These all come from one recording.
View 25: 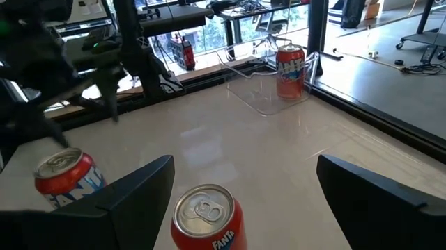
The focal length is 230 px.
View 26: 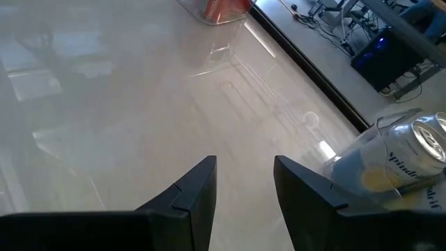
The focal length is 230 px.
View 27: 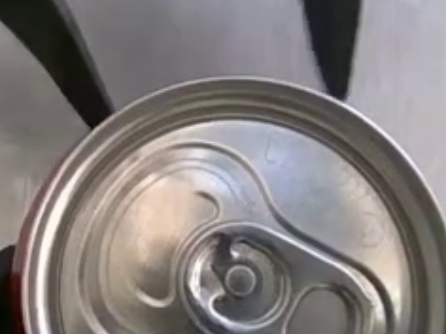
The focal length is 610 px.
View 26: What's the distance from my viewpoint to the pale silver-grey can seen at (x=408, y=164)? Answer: About 0.25 meters
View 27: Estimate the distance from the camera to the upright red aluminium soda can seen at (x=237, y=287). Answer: About 0.10 meters
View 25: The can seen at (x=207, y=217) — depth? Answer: About 0.19 meters
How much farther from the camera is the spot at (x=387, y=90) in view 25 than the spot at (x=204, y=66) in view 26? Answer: 1.84 meters
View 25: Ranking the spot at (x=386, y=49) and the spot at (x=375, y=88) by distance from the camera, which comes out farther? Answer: The spot at (x=386, y=49)
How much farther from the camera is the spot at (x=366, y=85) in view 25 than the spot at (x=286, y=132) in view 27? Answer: 2.26 meters
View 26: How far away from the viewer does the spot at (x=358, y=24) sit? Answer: About 3.05 meters
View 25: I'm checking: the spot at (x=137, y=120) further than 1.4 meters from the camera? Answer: No
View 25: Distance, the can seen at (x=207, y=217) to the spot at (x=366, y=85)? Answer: About 2.67 meters
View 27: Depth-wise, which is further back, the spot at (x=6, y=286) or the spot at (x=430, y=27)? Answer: The spot at (x=430, y=27)
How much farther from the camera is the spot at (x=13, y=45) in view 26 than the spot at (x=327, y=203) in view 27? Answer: 0.17 meters
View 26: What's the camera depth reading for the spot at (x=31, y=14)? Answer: About 0.31 meters
